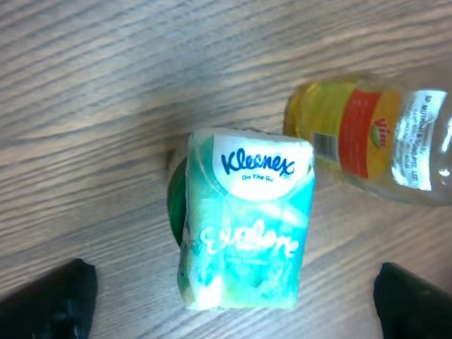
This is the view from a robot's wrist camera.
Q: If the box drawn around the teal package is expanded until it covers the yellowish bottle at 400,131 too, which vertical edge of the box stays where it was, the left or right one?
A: Left
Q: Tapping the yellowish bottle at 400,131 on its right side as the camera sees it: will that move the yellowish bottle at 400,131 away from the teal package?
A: No
